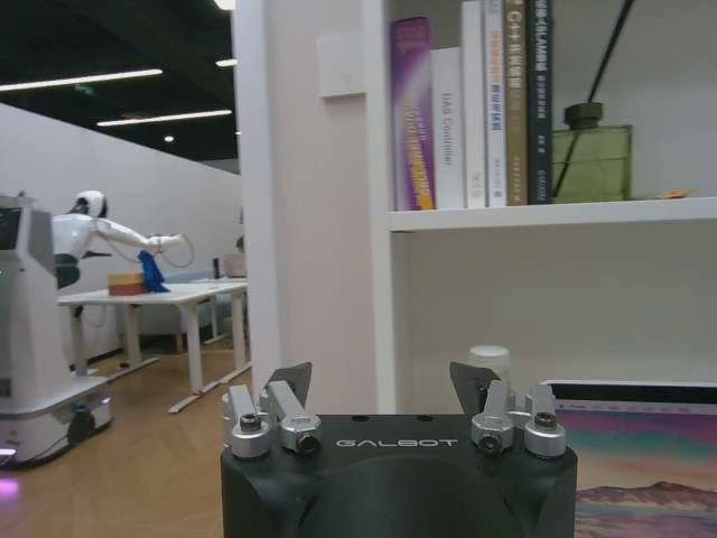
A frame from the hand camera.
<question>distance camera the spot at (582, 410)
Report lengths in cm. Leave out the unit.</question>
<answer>30.7</answer>
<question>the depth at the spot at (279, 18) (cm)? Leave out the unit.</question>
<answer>68.0</answer>
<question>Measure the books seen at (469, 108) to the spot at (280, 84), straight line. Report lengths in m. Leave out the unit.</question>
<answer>0.357</answer>
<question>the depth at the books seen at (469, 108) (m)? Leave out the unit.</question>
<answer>0.451</answer>
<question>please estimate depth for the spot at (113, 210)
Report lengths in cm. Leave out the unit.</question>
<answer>419.8</answer>
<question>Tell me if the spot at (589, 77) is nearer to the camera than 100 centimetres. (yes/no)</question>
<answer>yes</answer>
